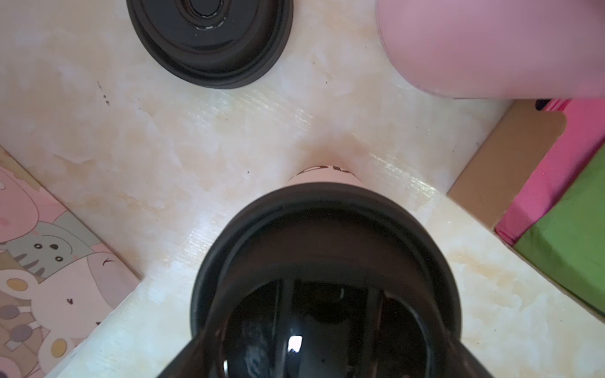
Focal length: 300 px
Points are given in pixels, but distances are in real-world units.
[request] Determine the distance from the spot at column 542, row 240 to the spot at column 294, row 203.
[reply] approximately 15.7 centimetres
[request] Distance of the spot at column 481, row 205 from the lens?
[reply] approximately 16.0 centimetres
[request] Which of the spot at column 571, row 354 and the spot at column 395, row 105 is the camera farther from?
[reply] the spot at column 571, row 354
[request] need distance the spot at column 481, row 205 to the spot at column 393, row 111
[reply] approximately 7.3 centimetres
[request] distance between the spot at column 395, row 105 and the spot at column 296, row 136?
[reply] approximately 6.6 centimetres
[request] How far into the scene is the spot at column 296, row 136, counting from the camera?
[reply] approximately 19.4 centimetres
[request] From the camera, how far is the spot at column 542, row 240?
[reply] approximately 16.0 centimetres
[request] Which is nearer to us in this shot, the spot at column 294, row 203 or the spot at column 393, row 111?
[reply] the spot at column 294, row 203
